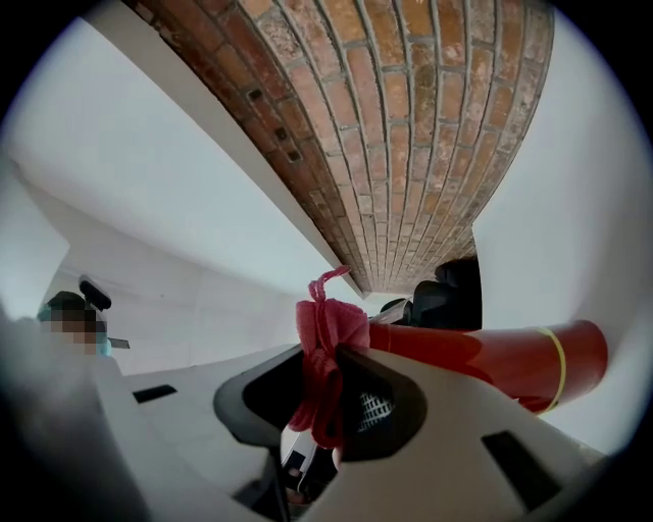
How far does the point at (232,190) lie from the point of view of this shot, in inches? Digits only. 14.3
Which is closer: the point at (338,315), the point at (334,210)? point at (338,315)
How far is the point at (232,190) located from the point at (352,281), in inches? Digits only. 54.1
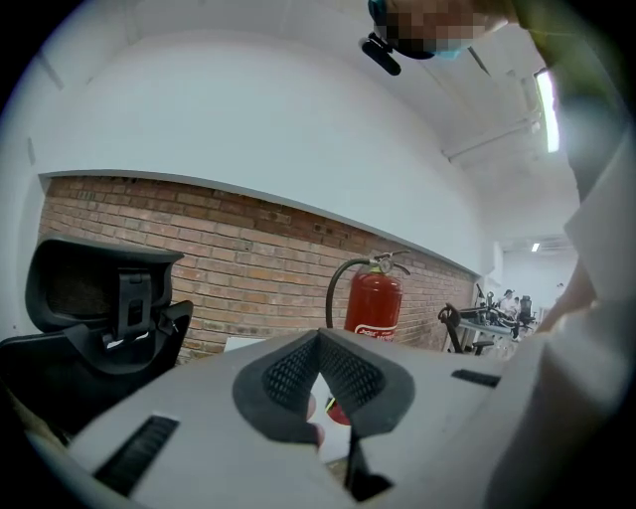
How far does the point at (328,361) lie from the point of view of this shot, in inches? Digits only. 3.6
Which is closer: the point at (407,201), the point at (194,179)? point at (194,179)
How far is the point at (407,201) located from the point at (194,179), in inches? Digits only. 49.1
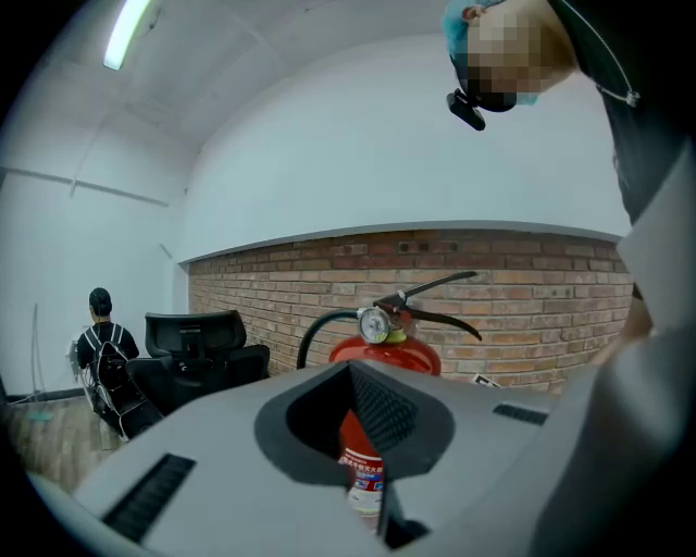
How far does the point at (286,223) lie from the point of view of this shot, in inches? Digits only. 27.1
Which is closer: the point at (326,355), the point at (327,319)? point at (327,319)
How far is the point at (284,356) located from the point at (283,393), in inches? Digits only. 36.9
